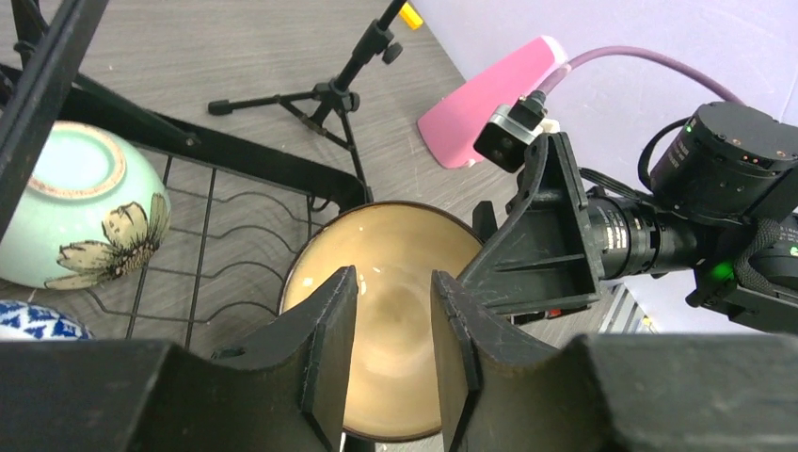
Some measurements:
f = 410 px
Input: How far would the fingers have to move in a straight line to touch the tan bowl at [400, 239]? (in cm) Roughly is fine.
Output: 9 centimetres
Input: How far away from the fingertips is the mint flowered bowl at [89, 221]? (in cm) Roughly is fine.
Output: 21 centimetres
Input: How far must I translate sideways so my jaws align with the blue-patterned bowl at [31, 322]? (in cm) Roughly is fine.
Output: 19 centimetres to the left
Input: Advance the TCP 0.7 centimetres along its approach direction: would it remain short of the blue-patterned bowl at [31, 322]? Reply YES or NO.
Output: YES
